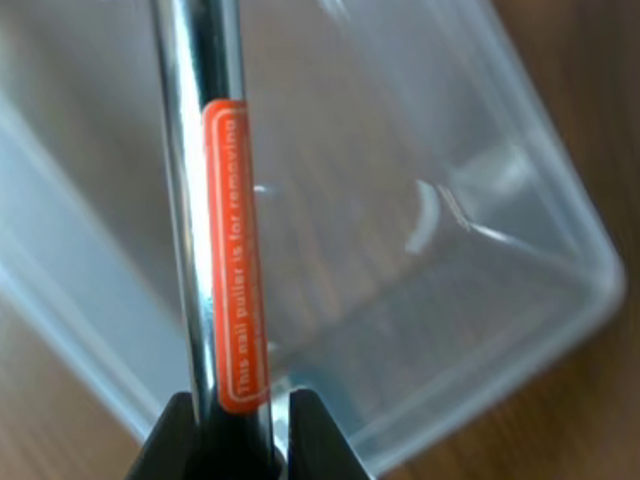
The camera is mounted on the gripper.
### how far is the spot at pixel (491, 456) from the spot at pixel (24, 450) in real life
28.1 centimeters

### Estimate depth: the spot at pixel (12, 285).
27.3 centimeters

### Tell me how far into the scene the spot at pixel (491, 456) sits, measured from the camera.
36.5 centimeters

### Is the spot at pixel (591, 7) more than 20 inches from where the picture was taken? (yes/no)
no

